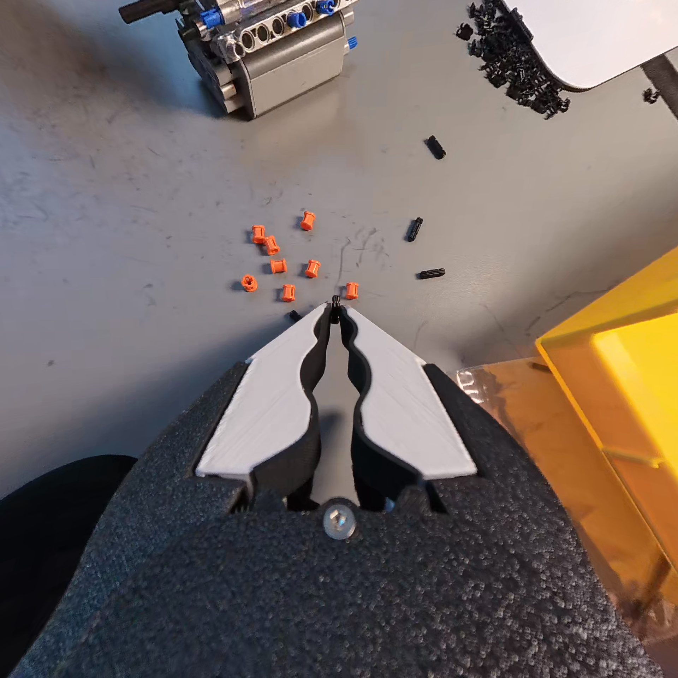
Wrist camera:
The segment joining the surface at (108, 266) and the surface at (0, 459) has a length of ten centimetres.
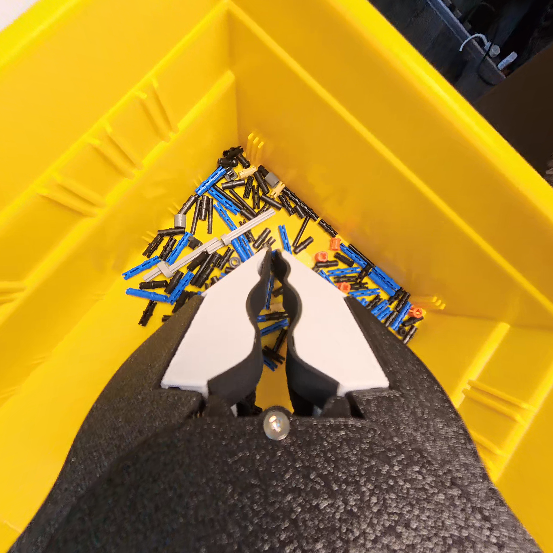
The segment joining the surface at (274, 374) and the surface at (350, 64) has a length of sixteen centimetres.
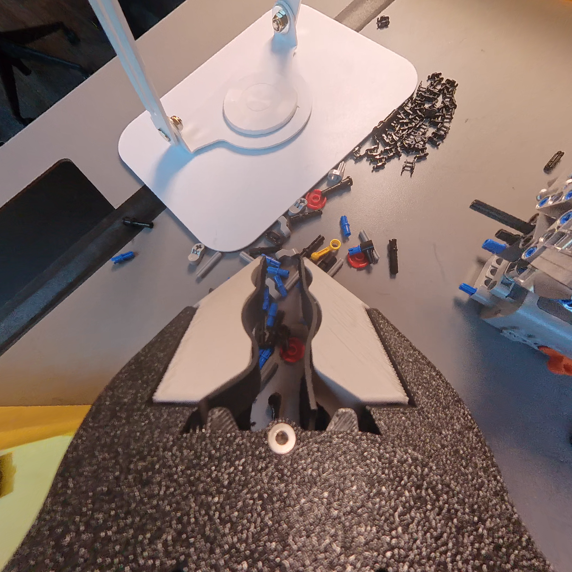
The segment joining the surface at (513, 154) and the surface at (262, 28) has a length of twenty-four centimetres.
